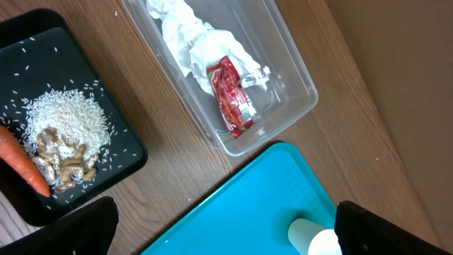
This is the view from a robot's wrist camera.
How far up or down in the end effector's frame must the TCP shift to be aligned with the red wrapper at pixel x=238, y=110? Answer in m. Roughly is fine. Shift 0.08 m down.
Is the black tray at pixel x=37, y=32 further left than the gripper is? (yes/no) Yes.
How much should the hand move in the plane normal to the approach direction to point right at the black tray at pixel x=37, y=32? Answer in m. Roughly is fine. Go 0.29 m left and 0.05 m up.
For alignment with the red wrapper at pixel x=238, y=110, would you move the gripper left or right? For the red wrapper at pixel x=238, y=110, it's right.
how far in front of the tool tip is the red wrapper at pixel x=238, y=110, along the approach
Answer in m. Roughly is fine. About 0.30 m, forward only.
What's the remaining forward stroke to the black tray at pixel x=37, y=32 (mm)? Roughly 306 mm ahead of the tips.
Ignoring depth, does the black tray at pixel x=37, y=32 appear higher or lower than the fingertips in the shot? The black tray at pixel x=37, y=32 is higher in the shot.
